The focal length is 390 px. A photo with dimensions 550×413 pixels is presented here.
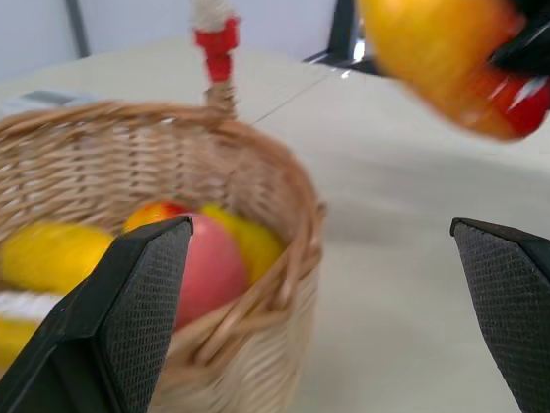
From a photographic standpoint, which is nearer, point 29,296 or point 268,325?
point 268,325

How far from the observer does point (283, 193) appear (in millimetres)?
215

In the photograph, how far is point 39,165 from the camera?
23.6 centimetres

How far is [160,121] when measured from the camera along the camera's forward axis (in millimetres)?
245

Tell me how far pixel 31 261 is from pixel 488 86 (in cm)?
23.6

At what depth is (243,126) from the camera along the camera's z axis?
9.32 inches

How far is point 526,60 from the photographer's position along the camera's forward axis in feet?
0.426

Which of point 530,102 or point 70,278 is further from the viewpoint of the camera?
point 70,278

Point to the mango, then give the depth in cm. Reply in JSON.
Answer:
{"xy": [436, 47], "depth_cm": 13.7}

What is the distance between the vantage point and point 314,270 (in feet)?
0.507

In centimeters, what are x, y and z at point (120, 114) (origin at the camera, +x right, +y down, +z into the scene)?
(-9.4, -5.6, 24.0)

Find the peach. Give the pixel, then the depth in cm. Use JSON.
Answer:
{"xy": [208, 271], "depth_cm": 17.5}

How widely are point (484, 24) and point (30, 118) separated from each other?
0.228 m

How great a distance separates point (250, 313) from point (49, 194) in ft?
0.603

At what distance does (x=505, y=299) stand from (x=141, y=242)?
7.4cm

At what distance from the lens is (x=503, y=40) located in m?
0.133

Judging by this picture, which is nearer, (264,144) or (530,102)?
(530,102)

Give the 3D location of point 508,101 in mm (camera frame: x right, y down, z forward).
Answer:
(87, -40, 142)

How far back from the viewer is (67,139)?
239mm
